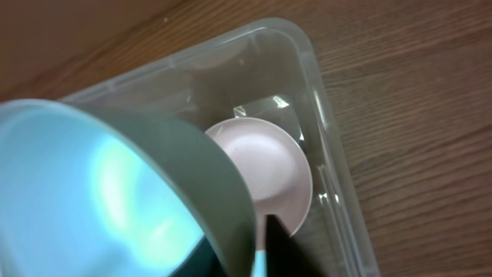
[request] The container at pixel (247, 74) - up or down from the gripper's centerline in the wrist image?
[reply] Up
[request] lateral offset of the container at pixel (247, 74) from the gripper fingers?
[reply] 0.2 cm to the right
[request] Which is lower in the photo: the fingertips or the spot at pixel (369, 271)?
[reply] The spot at pixel (369, 271)
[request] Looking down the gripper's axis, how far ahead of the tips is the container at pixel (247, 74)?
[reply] 14.1 cm
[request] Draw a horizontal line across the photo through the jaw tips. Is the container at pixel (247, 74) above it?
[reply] Yes
